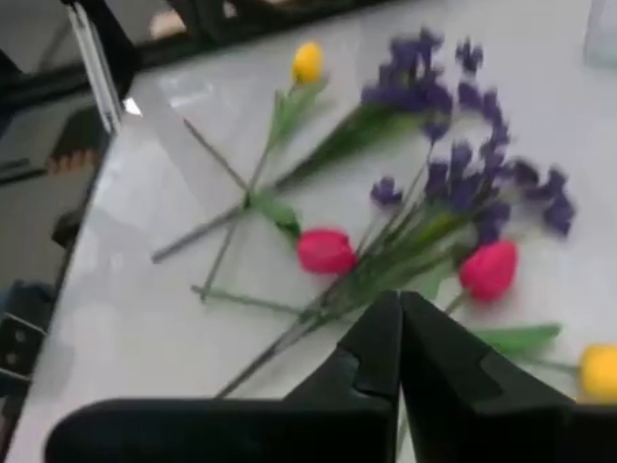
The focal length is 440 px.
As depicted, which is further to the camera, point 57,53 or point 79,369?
point 57,53

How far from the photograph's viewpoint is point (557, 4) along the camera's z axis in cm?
48.0

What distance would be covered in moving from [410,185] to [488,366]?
1.085 feet

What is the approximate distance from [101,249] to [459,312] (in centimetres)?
34.0

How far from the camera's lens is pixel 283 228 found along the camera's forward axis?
373mm

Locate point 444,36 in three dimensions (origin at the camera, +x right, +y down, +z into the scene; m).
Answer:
(0.162, -0.232, 0.505)

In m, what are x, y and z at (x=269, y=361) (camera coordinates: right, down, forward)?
(-0.028, 0.095, 0.327)

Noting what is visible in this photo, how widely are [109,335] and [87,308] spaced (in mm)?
43

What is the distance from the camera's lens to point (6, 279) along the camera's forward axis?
180.7cm

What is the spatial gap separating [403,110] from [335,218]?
0.423ft

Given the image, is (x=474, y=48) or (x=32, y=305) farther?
(x=474, y=48)

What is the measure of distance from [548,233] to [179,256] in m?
0.314

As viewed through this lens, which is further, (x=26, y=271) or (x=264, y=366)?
(x=26, y=271)

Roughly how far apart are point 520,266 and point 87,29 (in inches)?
22.97

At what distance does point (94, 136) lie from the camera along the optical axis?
89.02 inches

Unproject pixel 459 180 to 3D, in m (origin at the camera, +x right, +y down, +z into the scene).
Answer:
(0.119, -0.040, 0.335)

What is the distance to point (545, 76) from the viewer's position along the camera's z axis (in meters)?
0.417

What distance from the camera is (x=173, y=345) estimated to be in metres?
0.358

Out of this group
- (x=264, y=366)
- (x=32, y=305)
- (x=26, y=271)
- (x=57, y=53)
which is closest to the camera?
(x=264, y=366)

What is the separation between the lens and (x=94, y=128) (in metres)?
2.307

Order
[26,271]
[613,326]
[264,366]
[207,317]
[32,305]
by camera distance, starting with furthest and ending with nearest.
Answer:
[26,271], [32,305], [207,317], [264,366], [613,326]

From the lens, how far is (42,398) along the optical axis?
364mm

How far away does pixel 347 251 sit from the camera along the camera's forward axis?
323 mm
